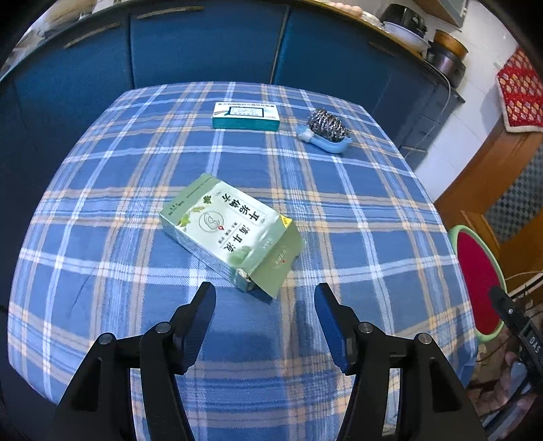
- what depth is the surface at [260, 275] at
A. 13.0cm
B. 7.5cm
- A.
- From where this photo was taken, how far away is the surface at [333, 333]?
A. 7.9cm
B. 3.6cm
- A.
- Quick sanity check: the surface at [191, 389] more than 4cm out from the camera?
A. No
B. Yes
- B.
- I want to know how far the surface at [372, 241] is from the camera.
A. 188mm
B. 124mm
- A.
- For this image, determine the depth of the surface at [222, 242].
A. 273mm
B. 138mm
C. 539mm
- B.
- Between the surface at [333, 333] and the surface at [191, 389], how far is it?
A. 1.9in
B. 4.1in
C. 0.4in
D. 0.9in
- B.
